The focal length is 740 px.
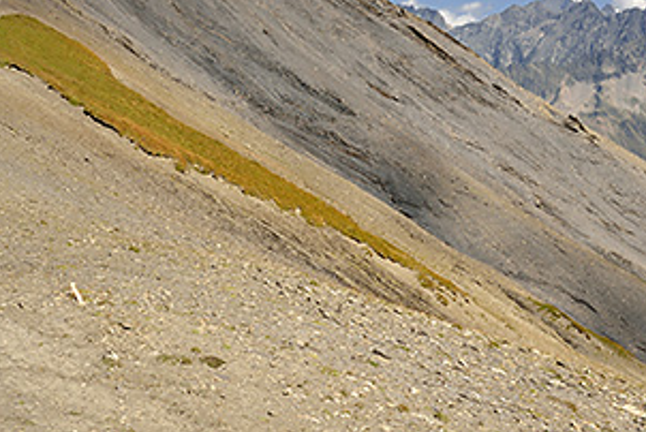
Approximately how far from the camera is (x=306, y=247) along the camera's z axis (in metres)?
40.2

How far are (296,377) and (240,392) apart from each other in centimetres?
213

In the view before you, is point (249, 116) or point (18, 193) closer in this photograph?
point (18, 193)

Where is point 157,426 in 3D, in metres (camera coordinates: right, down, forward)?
(-3.83, 4.84, 17.16)

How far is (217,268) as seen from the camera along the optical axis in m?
28.4

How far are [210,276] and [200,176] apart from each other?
16023 millimetres

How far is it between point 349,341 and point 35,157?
18.9 meters

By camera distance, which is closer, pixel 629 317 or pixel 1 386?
pixel 1 386

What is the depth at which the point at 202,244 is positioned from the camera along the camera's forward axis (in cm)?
3224

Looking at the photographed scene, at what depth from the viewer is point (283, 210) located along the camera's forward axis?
144 feet

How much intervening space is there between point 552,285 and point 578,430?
47809 millimetres

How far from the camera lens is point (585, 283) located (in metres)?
71.0

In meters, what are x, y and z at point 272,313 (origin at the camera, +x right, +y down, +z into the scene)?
(-1.72, 3.29, 25.22)

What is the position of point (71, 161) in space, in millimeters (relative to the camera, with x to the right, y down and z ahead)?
(-12479, -2716, 36325)

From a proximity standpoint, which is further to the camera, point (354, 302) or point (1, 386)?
point (354, 302)

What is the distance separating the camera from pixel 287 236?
40.0m

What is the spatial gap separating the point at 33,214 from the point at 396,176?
180 ft

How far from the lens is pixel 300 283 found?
2958 centimetres

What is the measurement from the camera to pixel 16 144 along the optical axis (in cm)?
3516

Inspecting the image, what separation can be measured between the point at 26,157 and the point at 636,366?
1866 inches

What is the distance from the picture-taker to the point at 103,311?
2185 cm

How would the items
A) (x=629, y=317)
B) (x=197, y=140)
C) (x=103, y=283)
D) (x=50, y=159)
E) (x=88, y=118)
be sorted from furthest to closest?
(x=629, y=317) → (x=197, y=140) → (x=88, y=118) → (x=50, y=159) → (x=103, y=283)

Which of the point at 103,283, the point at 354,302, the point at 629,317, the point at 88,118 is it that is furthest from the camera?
the point at 629,317
